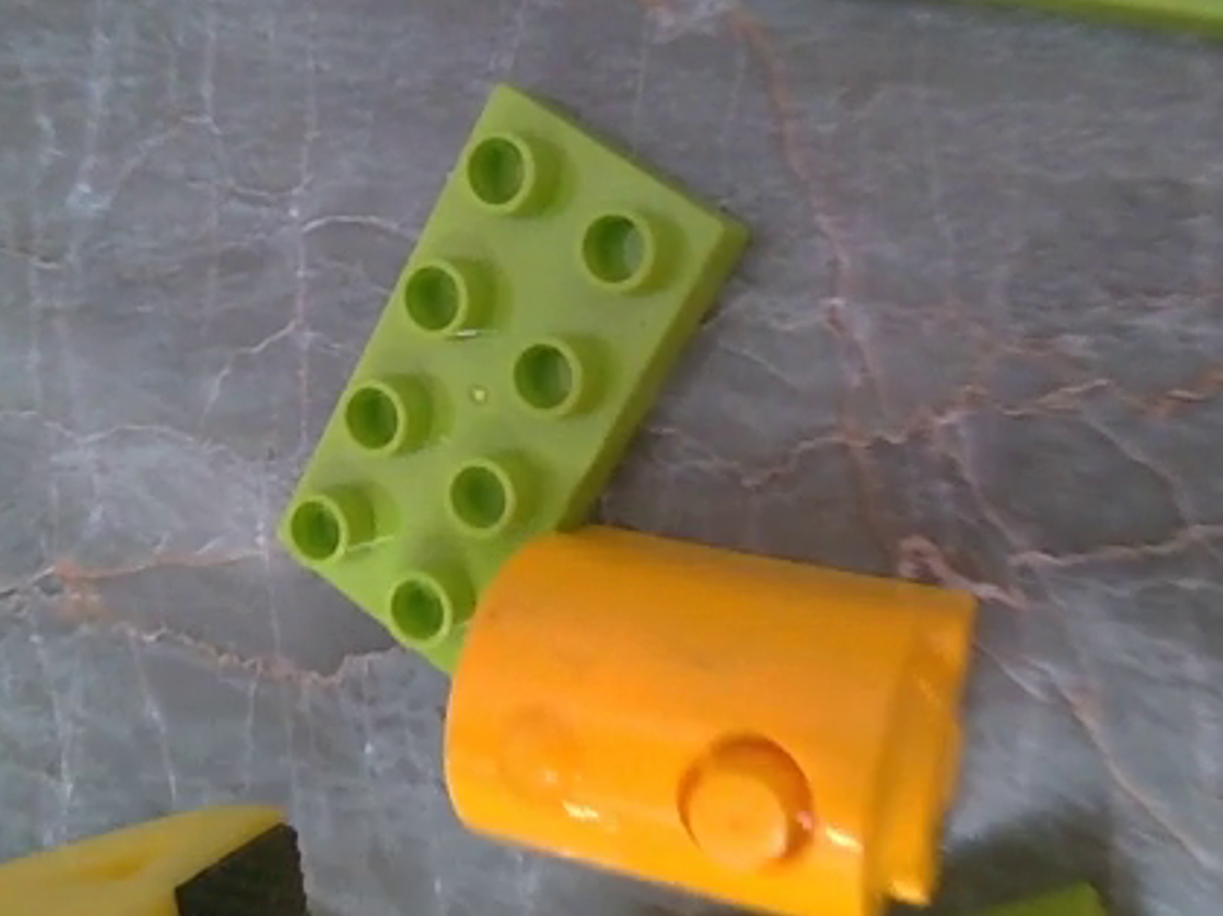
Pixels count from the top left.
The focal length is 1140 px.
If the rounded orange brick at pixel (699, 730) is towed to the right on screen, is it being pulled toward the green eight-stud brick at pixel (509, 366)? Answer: No.
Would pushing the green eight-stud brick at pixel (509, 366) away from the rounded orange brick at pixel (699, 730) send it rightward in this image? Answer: No.
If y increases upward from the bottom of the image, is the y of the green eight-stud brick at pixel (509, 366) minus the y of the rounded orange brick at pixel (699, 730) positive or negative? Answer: Positive.
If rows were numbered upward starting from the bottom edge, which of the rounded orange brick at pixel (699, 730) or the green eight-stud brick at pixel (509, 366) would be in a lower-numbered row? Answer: The rounded orange brick.
